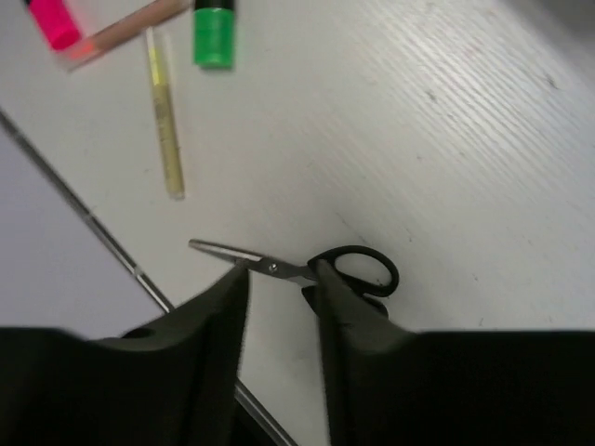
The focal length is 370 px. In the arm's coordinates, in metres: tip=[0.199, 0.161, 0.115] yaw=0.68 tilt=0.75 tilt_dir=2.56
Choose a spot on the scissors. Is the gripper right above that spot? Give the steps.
Scissors: pixel (257, 262)
Where the gripper would land: (330, 226)
Gap right in the image ≈ -0.054 m
Gap up in the image ≈ -0.030 m
Image right, in the arm's axes = (cos(yaw), sin(yaw)) = (cos(0.68), sin(0.68)) = (0.778, 0.629)
Image up, in the arm's axes = (-sin(yaw), cos(yaw)) = (-0.629, 0.778)
Move = gap right * image right + gap up * image up = -0.054 * (0.778, 0.629) + (-0.030) * (-0.629, 0.778) = (-0.023, -0.057) m
New position = tip + move = (0.199, 0.161) + (-0.023, -0.057) = (0.176, 0.104) m
Length of the move = sqrt((-0.023)^2 + (-0.057)^2) = 0.061 m
Lined up (within 0.02 m)? 0.061 >= 0.02, so no
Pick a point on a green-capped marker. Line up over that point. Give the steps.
Green-capped marker: pixel (211, 51)
Where the gripper would land: (330, 226)
Gap right in the image ≈ -0.077 m
Gap up in the image ≈ 0.113 m
Image right, in the arm's axes = (cos(yaw), sin(yaw)) = (cos(0.68), sin(0.68)) = (0.778, 0.629)
Image up, in the arm's axes = (-sin(yaw), cos(yaw)) = (-0.629, 0.778)
Move = gap right * image right + gap up * image up = -0.077 * (0.778, 0.629) + 0.113 * (-0.629, 0.778) = (-0.131, 0.039) m
New position = tip + move = (0.199, 0.161) + (-0.131, 0.039) = (0.068, 0.200) m
Length of the move = sqrt((-0.131)^2 + 0.039^2) = 0.137 m
Lined up before the move (within 0.02 m)? 0.137 >= 0.02, so no
